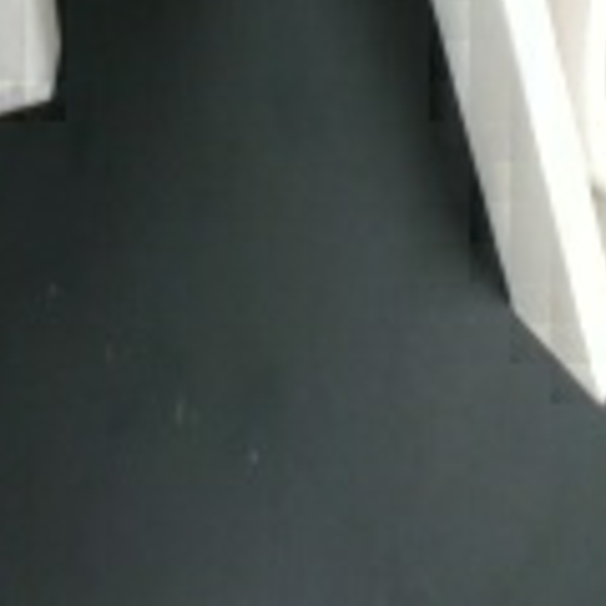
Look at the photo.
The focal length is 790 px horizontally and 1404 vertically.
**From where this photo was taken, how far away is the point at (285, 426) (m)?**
0.16m or so.

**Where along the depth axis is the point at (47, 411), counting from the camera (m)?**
0.15m or so.

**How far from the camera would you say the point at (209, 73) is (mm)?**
About 146mm.

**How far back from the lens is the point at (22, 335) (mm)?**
Around 145mm.

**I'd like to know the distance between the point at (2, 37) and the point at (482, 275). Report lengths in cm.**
It comes to 10cm.

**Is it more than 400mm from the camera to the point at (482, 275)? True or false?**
false

